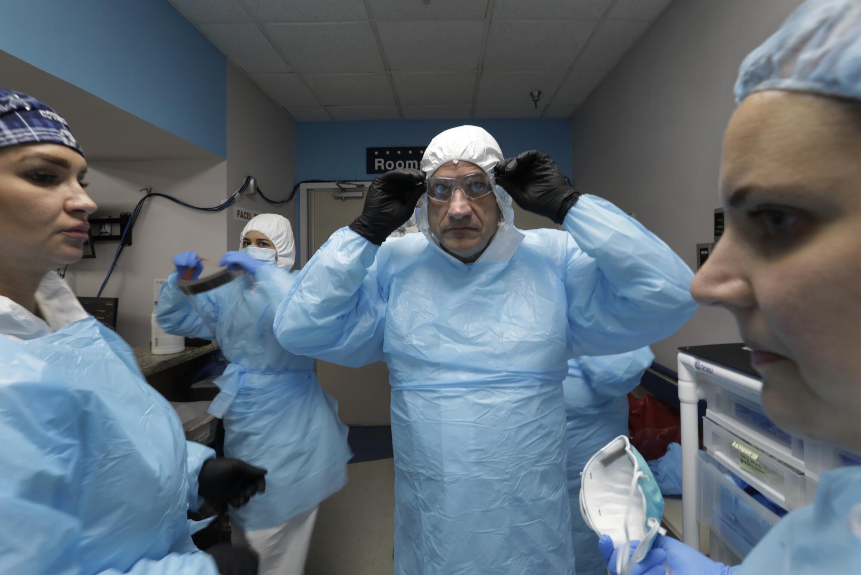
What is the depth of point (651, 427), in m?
2.070
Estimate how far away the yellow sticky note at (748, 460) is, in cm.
91.3
